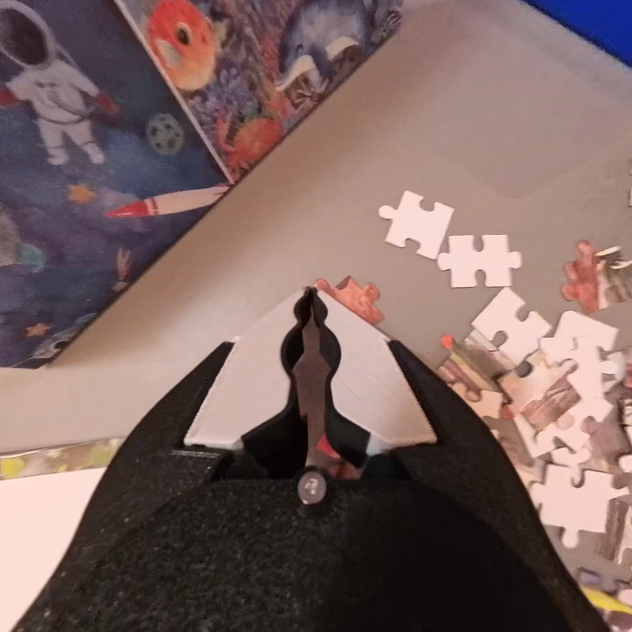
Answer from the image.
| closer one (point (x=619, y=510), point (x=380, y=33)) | point (x=619, y=510) |
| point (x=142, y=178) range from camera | 4.9 inches |
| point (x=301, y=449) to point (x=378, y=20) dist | 10.0 inches |
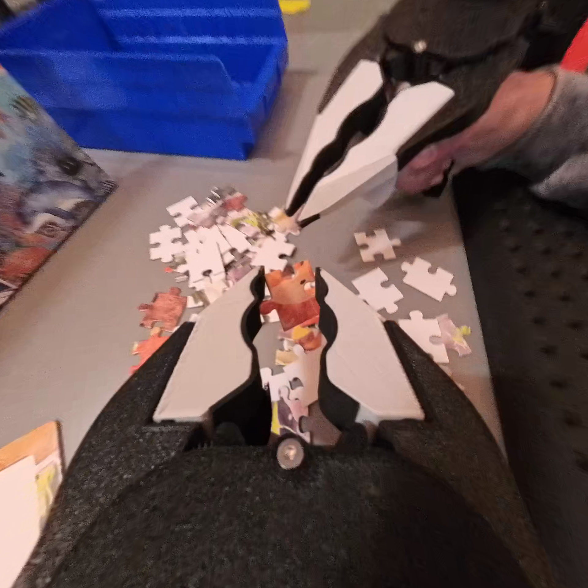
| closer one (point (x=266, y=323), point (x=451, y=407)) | point (x=451, y=407) |
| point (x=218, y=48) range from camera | 14.3 inches |
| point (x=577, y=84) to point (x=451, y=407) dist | 10.3 inches |
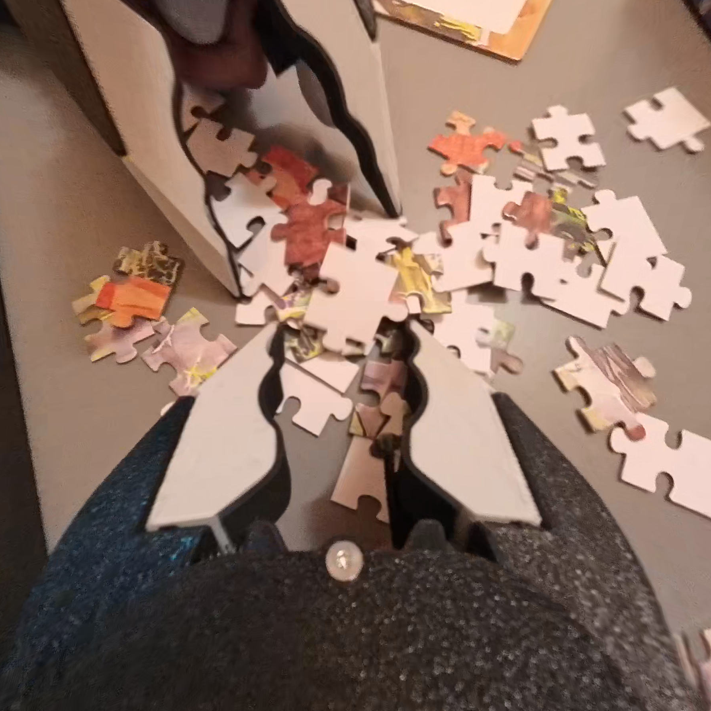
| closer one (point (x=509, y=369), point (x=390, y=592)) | point (x=390, y=592) |
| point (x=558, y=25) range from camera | 7.9 inches |
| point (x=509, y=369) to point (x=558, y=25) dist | 8.8 inches |
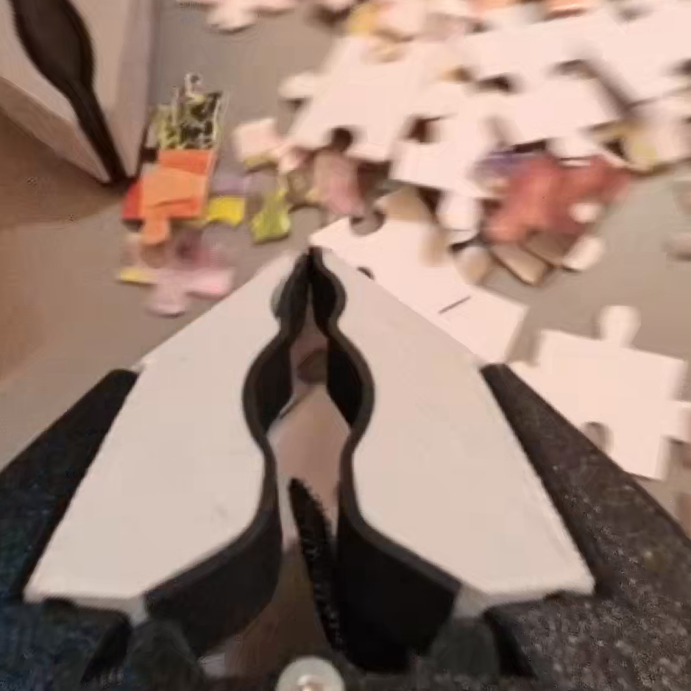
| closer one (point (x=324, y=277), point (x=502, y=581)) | point (x=502, y=581) |
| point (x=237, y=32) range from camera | 6.5 inches |
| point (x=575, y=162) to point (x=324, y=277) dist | 3.3 inches |
